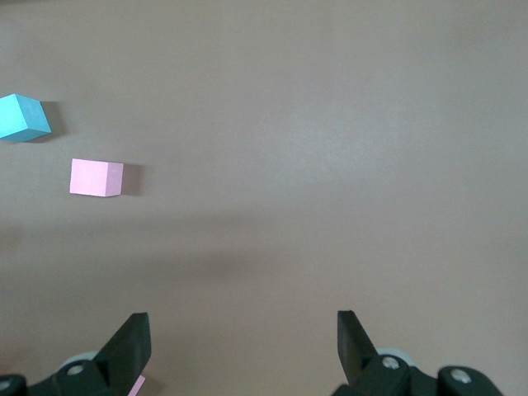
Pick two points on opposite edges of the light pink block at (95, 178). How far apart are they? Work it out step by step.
Physical size ~ 5.7 cm
Opposite edges: (94, 195), (98, 161)
Size in the image = sqrt((98 - 94)**2 + (195 - 161)**2) = 34 px
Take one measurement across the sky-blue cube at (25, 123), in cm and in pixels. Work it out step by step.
Physical size ~ 7.9 cm
Opposite edges: (25, 96), (25, 141)
Size in the image = 141 - 96 = 45 px
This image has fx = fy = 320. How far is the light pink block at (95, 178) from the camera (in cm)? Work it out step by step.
Depth = focal length * physical size / size in the image = 320 * 5.7 / 34 = 53.6 cm
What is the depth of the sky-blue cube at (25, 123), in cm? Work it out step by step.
Depth = focal length * physical size / size in the image = 320 * 7.9 / 45 = 56.2 cm
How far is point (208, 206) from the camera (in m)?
0.597
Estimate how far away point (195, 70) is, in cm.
57.8
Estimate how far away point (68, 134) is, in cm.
59.1
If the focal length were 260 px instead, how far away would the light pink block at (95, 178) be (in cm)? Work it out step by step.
Depth = focal length * physical size / size in the image = 260 * 5.7 / 34 = 43.6 cm
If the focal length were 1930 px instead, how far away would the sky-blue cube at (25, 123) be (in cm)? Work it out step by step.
Depth = focal length * physical size / size in the image = 1930 * 7.9 / 45 = 338.8 cm
